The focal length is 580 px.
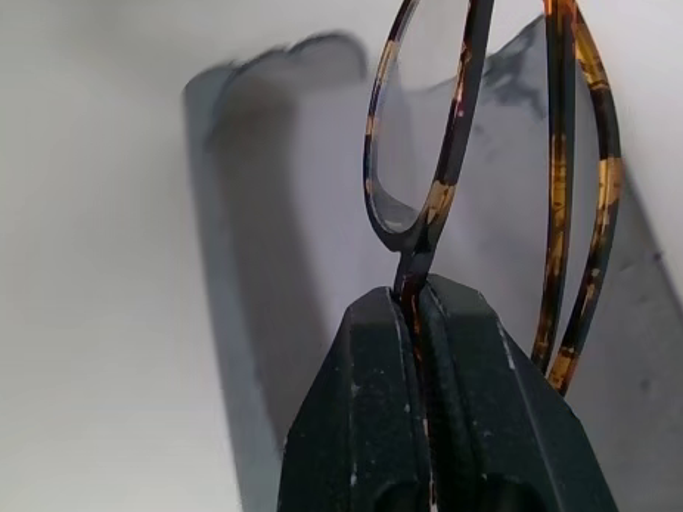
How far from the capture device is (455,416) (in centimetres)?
6.4

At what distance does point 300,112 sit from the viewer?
200mm

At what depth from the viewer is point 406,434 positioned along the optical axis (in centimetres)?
6.2

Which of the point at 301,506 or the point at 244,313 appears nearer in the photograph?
the point at 301,506

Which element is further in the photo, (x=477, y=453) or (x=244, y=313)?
(x=244, y=313)

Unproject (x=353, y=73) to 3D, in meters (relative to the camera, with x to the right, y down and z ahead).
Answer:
(0.004, -0.064, 0.205)

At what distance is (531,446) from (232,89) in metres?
0.175

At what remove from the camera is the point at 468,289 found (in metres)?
0.085

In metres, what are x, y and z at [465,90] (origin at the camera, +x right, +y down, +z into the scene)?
(0.018, -0.023, 0.083)

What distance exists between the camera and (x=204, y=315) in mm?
176

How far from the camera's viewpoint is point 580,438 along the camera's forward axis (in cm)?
6.4

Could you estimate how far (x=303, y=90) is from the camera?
20.4 cm

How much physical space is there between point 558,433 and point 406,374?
18mm

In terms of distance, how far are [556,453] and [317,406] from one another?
1.06 inches

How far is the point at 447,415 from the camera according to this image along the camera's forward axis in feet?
0.213

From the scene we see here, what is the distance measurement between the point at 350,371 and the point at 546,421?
0.023m

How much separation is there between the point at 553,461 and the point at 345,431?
0.072 feet

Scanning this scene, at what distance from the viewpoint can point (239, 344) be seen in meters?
0.172

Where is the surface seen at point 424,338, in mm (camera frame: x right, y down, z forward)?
(11, 11, 79)
